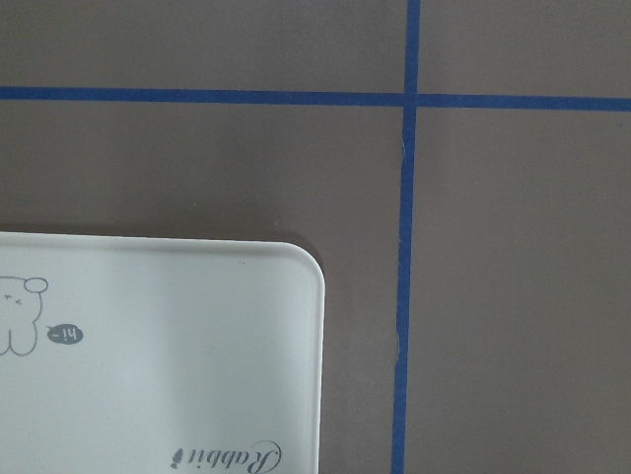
Check whether the distance from the camera to the point at <327, 403> exceeds 81 cm. Answer yes or no.

No

Estimate the real-world distance between the point at <139, 68> and the point at <588, 212>.

36.6 cm

Now find how far the point at <381, 302> is from the point at <327, 403>.

9.1 cm

What's the straight distance from the point at <424, 68> over to the point at <309, 424>?

29.1 cm

Find the distance between the point at <139, 68> and the camera.

35.2 cm

Is the point at <309, 424> at less than 20 cm from the camera? Answer yes or no.

No

The point at <411, 224> — depth?

35.5 cm

